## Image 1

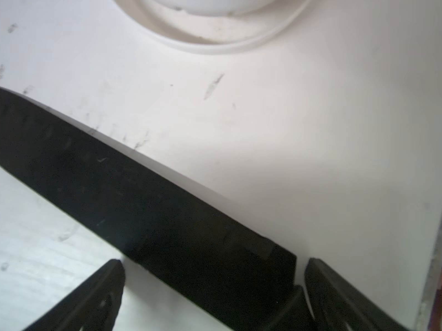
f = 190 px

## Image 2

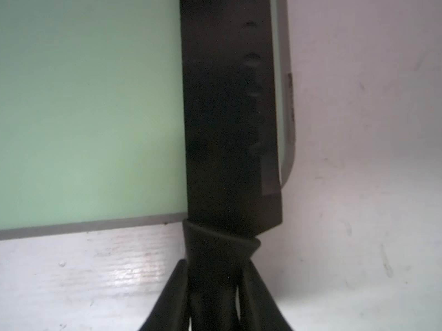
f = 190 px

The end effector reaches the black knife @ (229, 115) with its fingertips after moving 7 mm right, 70 mm up and 19 mm forward.
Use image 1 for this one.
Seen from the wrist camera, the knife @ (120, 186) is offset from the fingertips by 49 mm left.
